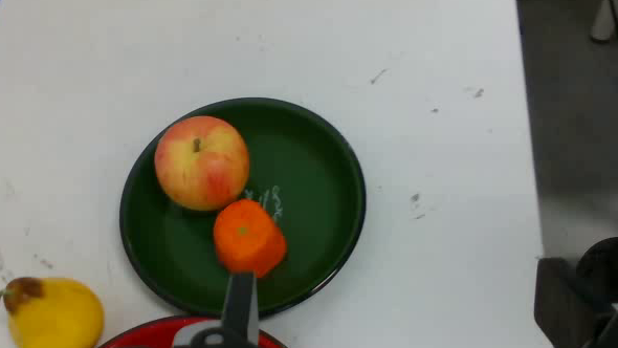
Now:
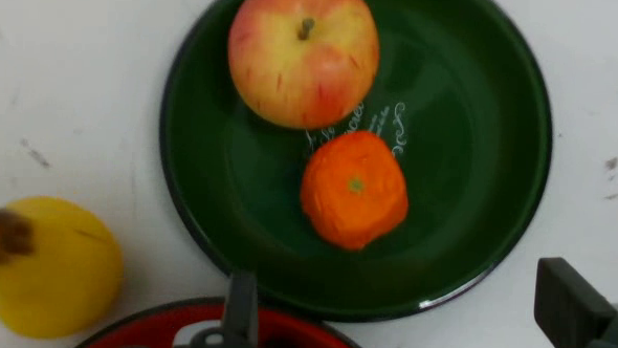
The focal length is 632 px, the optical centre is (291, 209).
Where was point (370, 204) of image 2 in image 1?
[252, 240]
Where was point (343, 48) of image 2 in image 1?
[219, 152]
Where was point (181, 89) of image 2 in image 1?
[131, 199]
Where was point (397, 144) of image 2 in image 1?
[277, 210]
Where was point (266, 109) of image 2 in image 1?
[181, 197]
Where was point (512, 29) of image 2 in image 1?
[330, 128]
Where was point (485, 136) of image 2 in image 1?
[330, 195]
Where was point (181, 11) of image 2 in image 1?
[130, 158]
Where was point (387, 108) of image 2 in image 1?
[267, 191]
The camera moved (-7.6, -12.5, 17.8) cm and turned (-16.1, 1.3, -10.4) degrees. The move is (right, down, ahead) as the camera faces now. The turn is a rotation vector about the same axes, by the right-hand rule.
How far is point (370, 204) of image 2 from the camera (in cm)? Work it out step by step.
In image 1: (252, 240)
Lens distortion: small
With the camera's turn undone = (252, 240) rotated by (16.1, -1.3, 10.4) degrees = (248, 51)
Parallax in y = 51 - 204 = -153 px
Pixels from centre = 51 - 209 = -158 px
Depth = (focal length × move down - pixels from centre × move ahead) / parallax = (632 × (-12.5) - (-158) × 17.8) / (-153) = (-7900 - (-2812.4)) / (-153) = -5087.6 / (-153) = 33.3 cm
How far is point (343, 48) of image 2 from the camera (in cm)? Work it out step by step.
In image 1: (219, 152)
Lens distortion: small
With the camera's turn undone = (219, 152) rotated by (16.1, -1.3, 10.4) degrees = (228, -51)
Parallax in x = 228 - 343 = -115 px
Pixels from centre = 228 - 291 = -63 px
Depth = (focal length × move right - pixels from centre × move ahead) / parallax = (632 × (-7.6) - (-63) × 17.8) / (-115) = (-4803.2 - (-1121.4)) / (-115) = -3681.8 / (-115) = 32.0 cm
